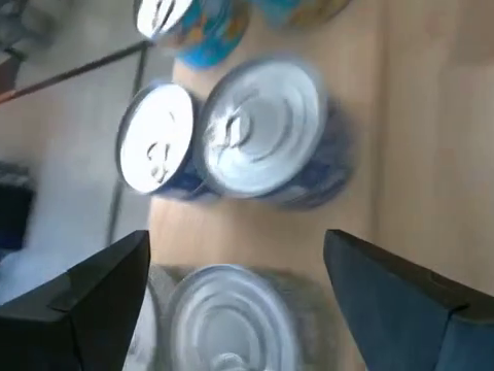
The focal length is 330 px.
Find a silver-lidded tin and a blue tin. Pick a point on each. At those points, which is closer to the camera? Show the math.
Silver-lidded tin: at (157, 169), depth ≈ 22.9 cm
Blue tin: at (199, 27), depth ≈ 25.9 cm
Comparison: 22.9 < 25.9
Closer: silver-lidded tin
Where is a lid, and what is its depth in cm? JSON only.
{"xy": [233, 333], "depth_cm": 16.9}
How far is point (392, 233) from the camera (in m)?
0.229
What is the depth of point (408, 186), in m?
0.228
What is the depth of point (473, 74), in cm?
21.7
